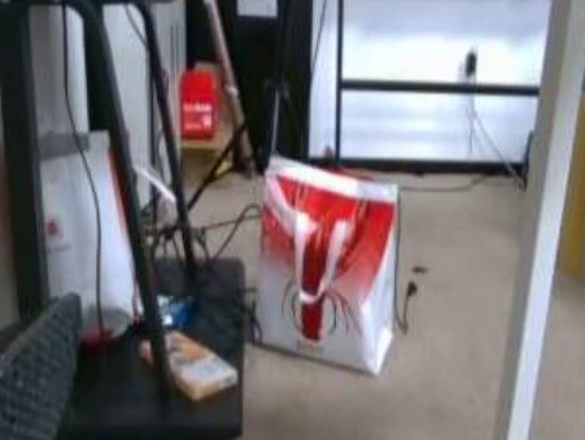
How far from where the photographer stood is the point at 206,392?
107.7cm

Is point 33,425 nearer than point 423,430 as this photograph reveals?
Yes

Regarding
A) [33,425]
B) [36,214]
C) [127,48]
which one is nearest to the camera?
[33,425]

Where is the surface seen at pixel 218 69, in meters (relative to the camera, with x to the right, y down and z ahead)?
(-0.320, -0.486, 2.795)

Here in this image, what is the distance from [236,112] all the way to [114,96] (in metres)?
1.77

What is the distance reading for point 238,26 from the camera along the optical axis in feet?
9.13

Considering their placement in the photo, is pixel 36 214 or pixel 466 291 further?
pixel 466 291

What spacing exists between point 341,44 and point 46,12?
167.0 centimetres

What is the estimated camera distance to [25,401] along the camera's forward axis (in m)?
0.09

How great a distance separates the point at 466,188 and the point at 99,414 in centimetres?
211.9

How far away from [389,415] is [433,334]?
366 millimetres

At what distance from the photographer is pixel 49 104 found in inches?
46.65

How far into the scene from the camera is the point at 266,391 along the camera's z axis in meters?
1.27

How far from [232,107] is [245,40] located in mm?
231

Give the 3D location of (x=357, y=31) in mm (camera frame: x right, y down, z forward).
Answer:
(292, -623, 2876)

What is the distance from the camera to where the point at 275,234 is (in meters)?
1.37

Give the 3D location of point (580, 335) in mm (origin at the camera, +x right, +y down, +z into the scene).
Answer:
(714, 216, 1551)

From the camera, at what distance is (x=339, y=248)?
1.31 metres

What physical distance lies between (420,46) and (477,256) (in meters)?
1.09

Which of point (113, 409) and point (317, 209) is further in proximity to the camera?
point (317, 209)

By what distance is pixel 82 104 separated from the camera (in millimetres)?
1333

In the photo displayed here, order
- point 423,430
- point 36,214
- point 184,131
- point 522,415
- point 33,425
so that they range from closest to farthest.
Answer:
point 33,425, point 522,415, point 36,214, point 423,430, point 184,131

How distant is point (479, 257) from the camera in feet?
6.65
